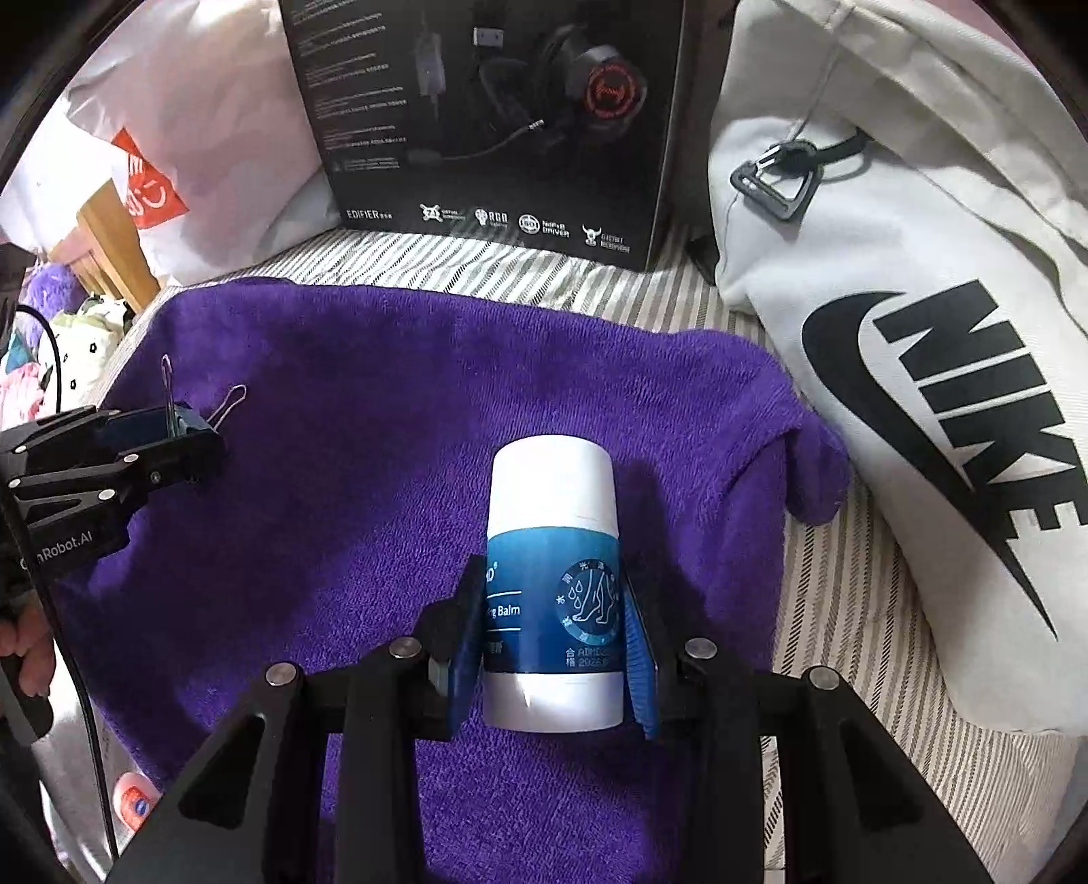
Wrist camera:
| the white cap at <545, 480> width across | 3.3 centimetres. |
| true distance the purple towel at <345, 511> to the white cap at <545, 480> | 8.2 centimetres. |
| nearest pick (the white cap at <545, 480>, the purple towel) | The white cap. |
